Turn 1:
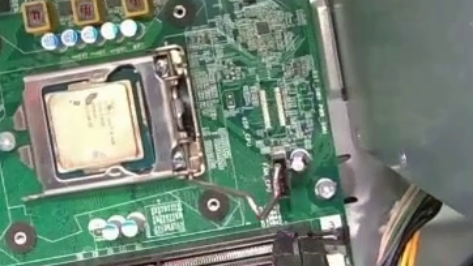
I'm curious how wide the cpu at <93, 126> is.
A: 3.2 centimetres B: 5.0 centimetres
A: 3.2 centimetres
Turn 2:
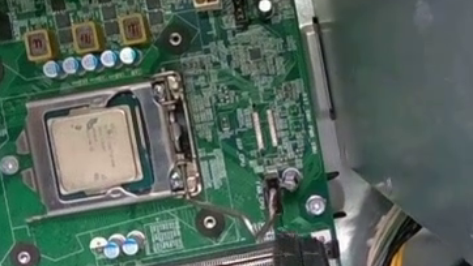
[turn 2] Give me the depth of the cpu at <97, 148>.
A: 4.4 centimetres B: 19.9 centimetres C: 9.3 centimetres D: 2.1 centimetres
B: 19.9 centimetres
